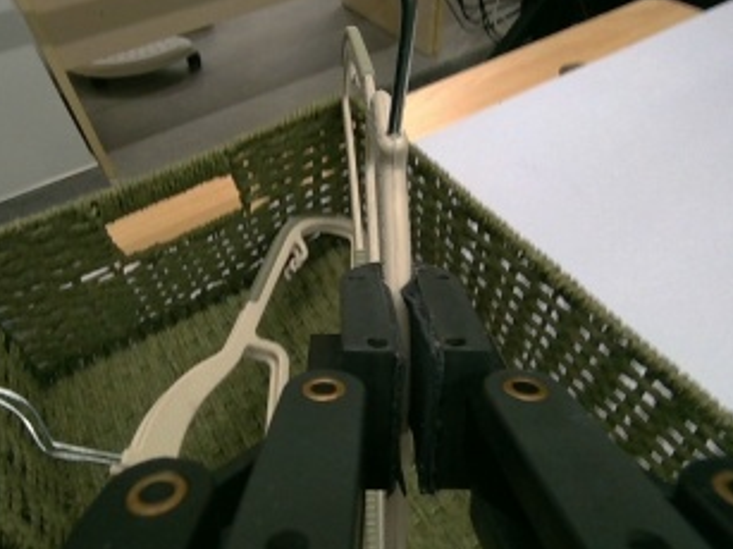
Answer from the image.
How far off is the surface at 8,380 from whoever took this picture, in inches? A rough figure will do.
11 inches
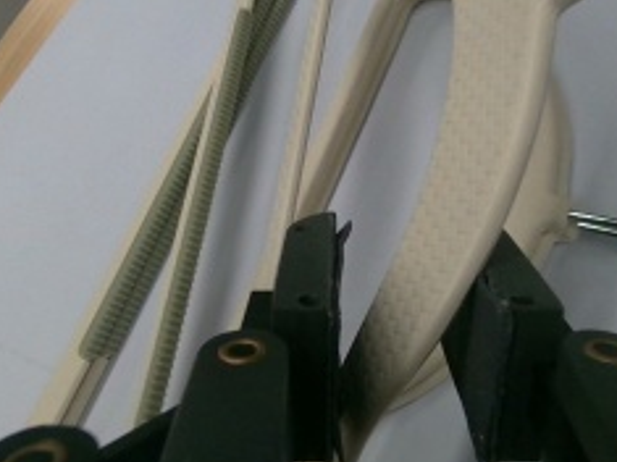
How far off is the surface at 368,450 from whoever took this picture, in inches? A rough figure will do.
5 inches
